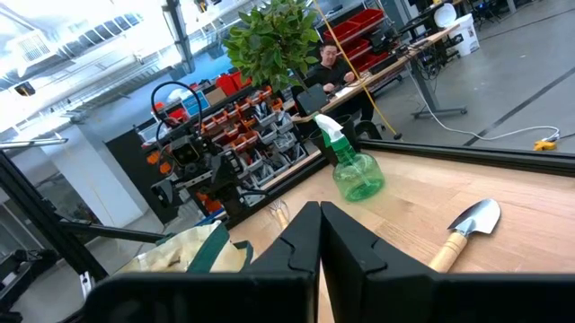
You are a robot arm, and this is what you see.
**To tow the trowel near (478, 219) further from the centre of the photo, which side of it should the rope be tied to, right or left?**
right

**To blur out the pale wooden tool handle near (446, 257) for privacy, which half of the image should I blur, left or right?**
right

